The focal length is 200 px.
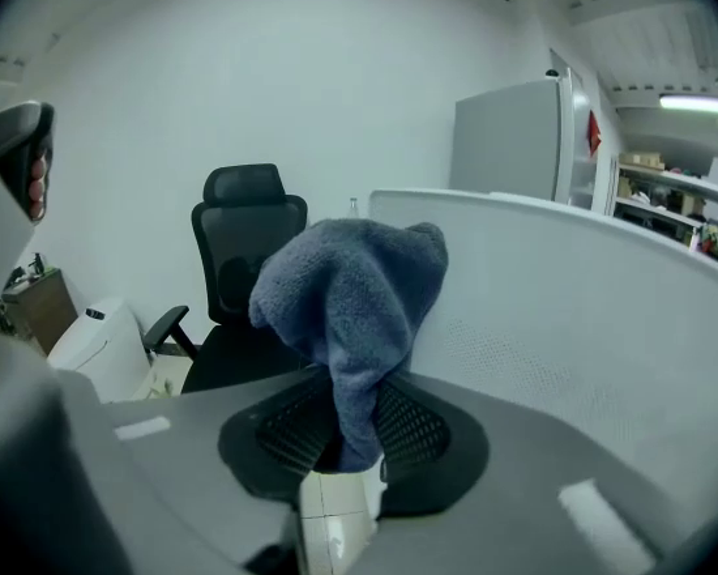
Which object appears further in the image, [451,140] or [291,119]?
[451,140]

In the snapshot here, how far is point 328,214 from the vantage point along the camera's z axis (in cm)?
90.5

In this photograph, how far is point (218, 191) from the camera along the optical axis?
67.3cm

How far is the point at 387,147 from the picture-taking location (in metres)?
0.796

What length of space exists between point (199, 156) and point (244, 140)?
241 mm

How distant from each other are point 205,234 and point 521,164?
4.244 ft

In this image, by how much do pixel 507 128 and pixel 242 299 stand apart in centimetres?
134.7

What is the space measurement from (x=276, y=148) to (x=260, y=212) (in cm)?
30.1

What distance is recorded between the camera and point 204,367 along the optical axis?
61.7 centimetres

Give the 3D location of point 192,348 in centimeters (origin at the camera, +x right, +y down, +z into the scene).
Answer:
(-66.4, 25.6, 64.3)

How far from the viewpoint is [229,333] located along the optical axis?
0.809 m

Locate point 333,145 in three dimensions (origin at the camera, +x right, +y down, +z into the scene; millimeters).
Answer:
(-118, -639, 757)

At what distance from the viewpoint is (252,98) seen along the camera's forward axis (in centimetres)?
58.1

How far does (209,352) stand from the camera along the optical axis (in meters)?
0.688

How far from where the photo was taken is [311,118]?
0.679m

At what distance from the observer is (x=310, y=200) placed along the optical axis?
2.811 feet

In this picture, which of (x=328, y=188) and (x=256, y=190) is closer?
(x=256, y=190)

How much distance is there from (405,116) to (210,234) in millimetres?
1061

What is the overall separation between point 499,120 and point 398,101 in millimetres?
475

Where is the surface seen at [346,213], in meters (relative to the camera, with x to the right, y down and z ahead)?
(-0.062, -0.360, 0.918)
